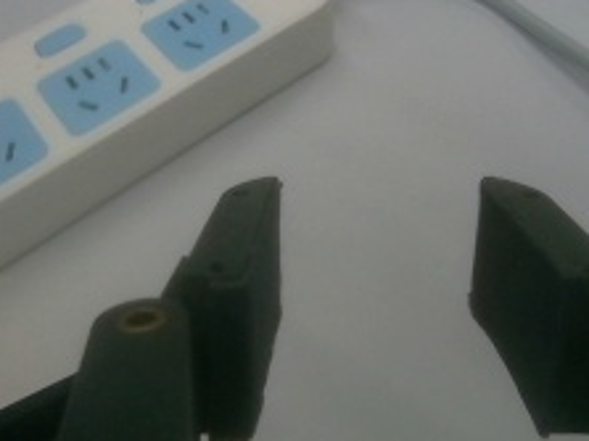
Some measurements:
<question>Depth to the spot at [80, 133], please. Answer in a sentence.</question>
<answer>The camera is 19.1 cm from the spot at [80, 133].</answer>
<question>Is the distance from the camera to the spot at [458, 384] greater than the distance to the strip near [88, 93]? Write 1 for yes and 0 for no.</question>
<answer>0</answer>
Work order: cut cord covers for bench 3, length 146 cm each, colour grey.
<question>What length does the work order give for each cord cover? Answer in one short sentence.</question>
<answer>Each cord cover should be 146 cm long.</answer>
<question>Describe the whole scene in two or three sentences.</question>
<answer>Two dark gripper fingers reach in from the bottom of the photo over a plain pale surface, with nothing held between them. A white power strip with light blue socket panels lies at the upper left, and part of a grey cable shows at the upper right.</answer>
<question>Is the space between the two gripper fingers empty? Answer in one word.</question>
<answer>Yes</answer>
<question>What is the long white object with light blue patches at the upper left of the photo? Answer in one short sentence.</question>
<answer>It is a power strip with several sockets.</answer>
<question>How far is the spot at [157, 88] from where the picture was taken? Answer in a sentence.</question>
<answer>The camera is 19.8 cm from the spot at [157, 88].</answer>
